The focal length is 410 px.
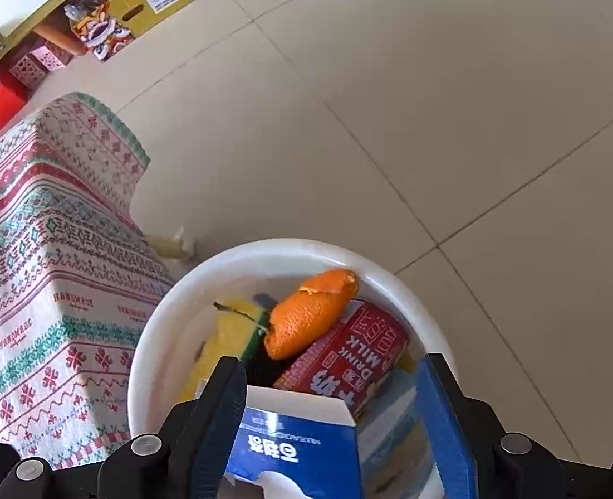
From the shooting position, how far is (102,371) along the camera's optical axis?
253mm

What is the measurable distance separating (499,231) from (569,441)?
29.2 cm

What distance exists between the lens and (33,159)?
0.32 metres

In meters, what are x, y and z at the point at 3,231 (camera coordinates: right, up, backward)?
(-0.274, 0.017, -0.303)

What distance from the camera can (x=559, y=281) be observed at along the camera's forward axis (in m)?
0.47

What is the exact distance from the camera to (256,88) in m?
0.69

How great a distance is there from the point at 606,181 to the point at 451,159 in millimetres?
242

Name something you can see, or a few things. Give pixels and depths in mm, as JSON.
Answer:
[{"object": "white trash bin", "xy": [288, 251], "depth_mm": 228}, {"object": "red milk carton", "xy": [354, 363], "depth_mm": 221}, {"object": "blue biscuit box", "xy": [298, 458], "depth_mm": 174}, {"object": "yellow sponge", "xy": [226, 330], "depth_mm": 250}, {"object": "orange peel", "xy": [309, 316], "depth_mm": 219}]

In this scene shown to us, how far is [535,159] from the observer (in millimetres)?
527

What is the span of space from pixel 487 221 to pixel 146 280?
0.43 meters

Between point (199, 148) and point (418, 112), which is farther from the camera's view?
point (199, 148)

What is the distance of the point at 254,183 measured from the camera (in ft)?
2.06

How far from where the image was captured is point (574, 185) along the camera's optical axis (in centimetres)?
50.0

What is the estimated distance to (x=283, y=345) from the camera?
227 millimetres

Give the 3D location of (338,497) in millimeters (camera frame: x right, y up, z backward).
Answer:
(13, -115, -169)

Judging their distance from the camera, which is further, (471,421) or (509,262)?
(509,262)

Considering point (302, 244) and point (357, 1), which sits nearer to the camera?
point (302, 244)

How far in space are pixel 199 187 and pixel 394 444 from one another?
522 mm
